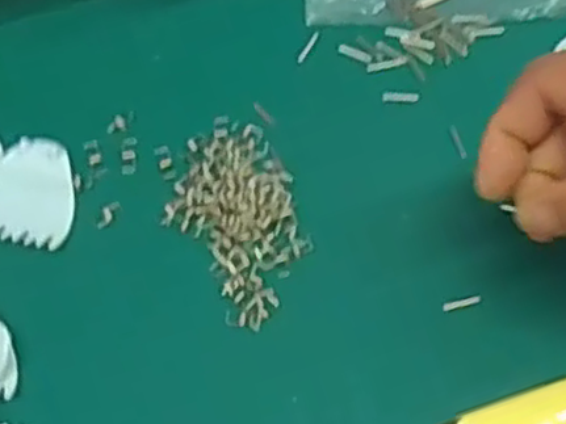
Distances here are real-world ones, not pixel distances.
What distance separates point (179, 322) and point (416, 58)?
0.510 ft

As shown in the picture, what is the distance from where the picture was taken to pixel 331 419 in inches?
13.44

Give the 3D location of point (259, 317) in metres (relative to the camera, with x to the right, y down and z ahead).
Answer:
(-0.009, 0.042, 0.354)

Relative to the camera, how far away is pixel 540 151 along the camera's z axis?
0.310 m

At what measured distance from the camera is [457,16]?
1.300 feet

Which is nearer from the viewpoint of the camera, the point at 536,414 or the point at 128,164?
the point at 536,414

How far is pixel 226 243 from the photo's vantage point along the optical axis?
363 millimetres

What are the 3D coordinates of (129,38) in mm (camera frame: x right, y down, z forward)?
(-67, -76, 403)

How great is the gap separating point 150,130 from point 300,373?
4.83 inches

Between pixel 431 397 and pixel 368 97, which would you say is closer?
pixel 431 397

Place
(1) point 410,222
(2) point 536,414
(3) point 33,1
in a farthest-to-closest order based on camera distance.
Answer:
(3) point 33,1 > (1) point 410,222 > (2) point 536,414

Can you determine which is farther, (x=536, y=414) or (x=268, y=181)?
(x=268, y=181)

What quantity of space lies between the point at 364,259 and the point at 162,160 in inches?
3.75

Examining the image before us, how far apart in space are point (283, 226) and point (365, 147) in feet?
0.165

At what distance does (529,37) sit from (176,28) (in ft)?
0.512

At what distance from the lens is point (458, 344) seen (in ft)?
1.153

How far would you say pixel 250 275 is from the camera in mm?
359

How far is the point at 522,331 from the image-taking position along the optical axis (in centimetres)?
35.1

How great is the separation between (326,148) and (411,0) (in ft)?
0.267

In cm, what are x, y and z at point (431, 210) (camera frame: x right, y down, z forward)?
(6.2, 0.0, 36.8)

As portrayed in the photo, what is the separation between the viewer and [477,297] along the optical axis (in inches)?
13.96

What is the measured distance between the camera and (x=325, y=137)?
0.381 m

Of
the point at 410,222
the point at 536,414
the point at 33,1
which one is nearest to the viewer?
the point at 536,414
